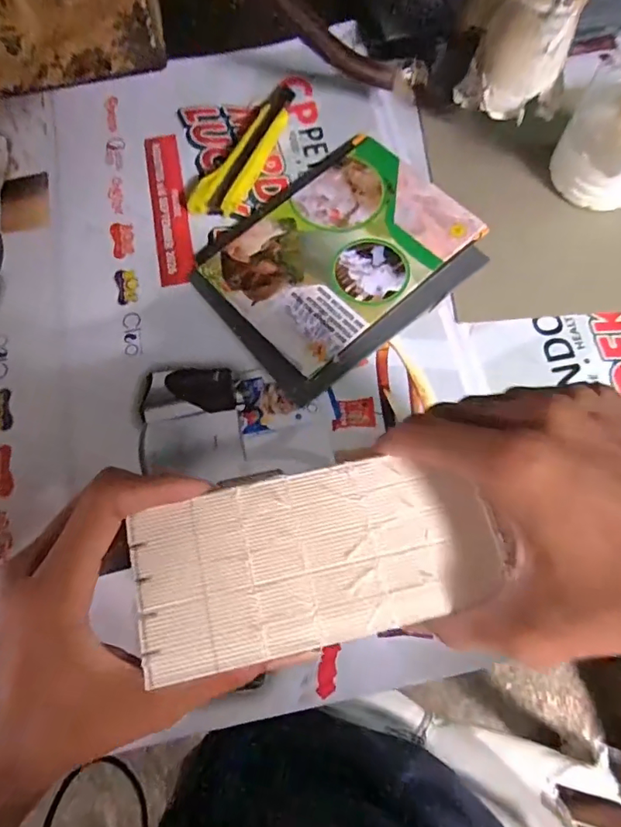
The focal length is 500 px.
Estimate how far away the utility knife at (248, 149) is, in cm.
47.5
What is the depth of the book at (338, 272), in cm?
43.6
